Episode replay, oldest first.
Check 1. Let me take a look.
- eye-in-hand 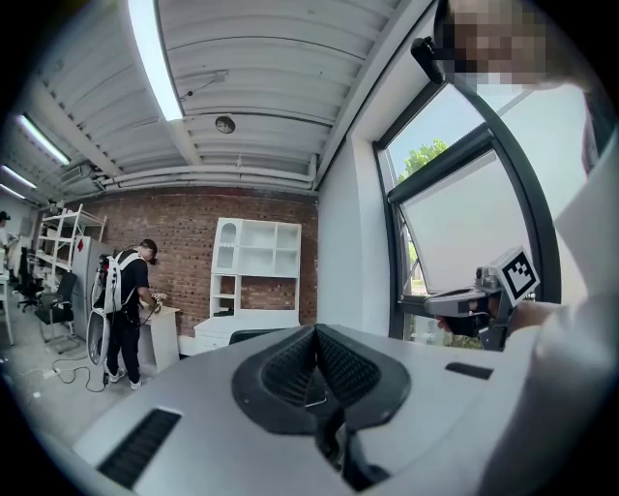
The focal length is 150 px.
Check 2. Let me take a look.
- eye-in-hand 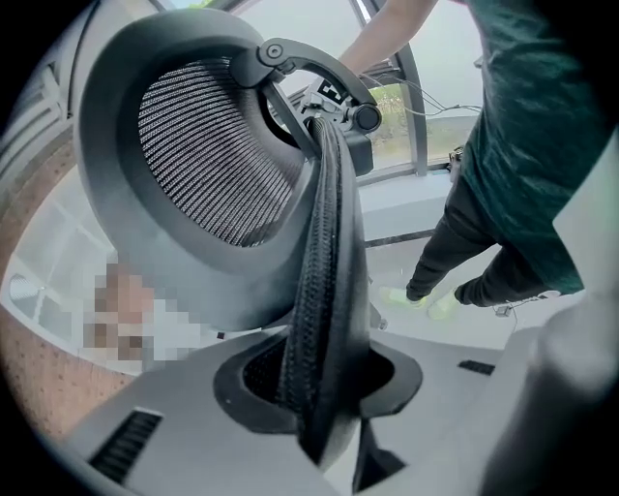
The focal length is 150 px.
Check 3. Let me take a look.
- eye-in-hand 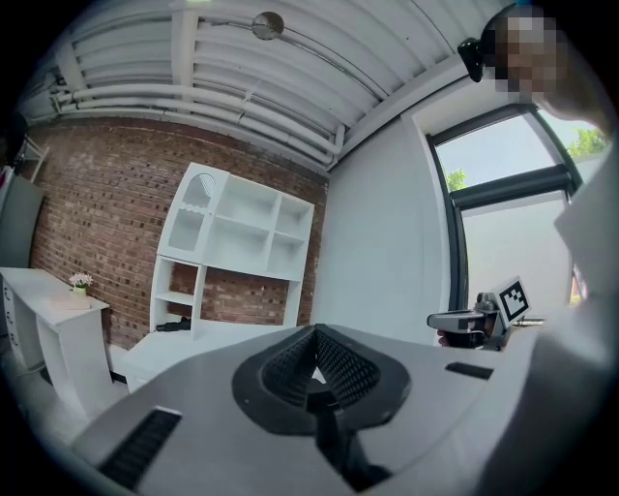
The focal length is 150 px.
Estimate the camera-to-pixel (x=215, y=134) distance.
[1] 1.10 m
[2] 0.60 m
1

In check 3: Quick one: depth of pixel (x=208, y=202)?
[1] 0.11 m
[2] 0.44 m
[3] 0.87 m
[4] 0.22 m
3

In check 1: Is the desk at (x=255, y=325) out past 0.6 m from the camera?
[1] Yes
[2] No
1

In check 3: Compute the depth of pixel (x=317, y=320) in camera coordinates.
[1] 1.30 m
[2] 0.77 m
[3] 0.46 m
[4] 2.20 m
1

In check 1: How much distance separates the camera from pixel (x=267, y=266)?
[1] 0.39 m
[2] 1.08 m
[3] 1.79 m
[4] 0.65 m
3

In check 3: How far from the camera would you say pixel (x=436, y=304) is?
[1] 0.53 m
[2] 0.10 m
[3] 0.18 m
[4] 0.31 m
1

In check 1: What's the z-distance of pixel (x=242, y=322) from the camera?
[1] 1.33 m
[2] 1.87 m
1

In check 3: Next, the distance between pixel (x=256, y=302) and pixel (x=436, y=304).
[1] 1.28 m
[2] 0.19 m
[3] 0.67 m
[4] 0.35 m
1

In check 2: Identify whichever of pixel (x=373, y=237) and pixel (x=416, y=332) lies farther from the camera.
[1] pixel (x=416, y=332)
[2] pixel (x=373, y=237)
2

